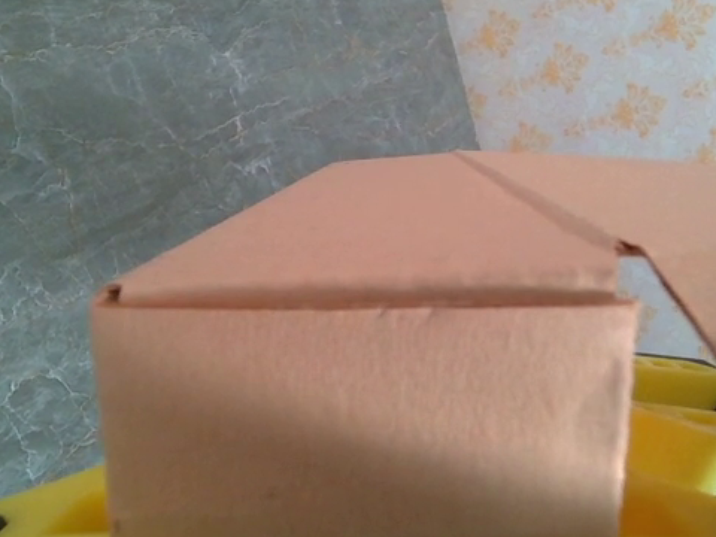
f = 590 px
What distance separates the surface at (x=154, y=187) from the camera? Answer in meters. About 0.310 m.
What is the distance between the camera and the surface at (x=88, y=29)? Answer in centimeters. Close to 29.5 cm.
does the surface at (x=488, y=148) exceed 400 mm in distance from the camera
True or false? true
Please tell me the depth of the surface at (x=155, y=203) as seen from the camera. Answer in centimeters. 30.9 cm, roughly.
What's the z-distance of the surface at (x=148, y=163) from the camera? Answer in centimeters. It's about 31.0 cm away.
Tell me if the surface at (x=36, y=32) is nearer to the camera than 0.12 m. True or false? false
